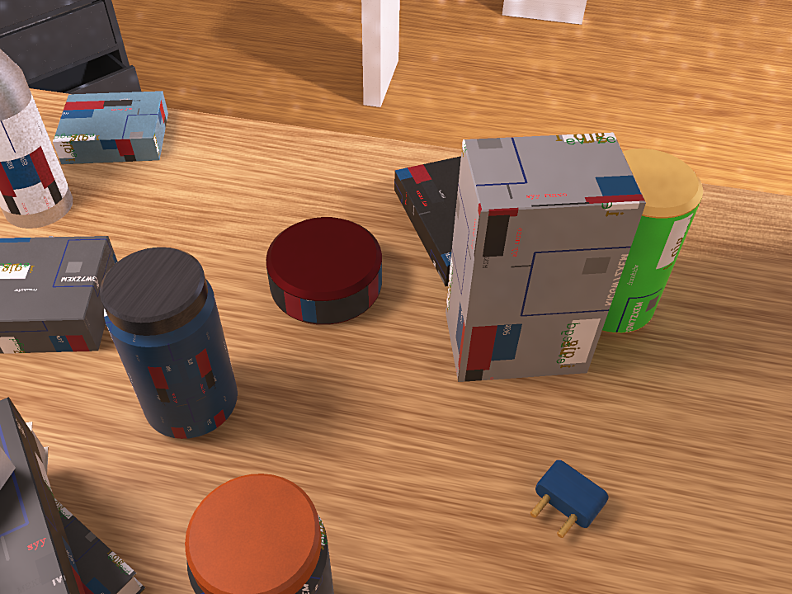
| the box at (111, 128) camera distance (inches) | 26 |
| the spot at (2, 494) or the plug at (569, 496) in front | spot at (2, 494) |
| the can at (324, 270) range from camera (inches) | 22 |
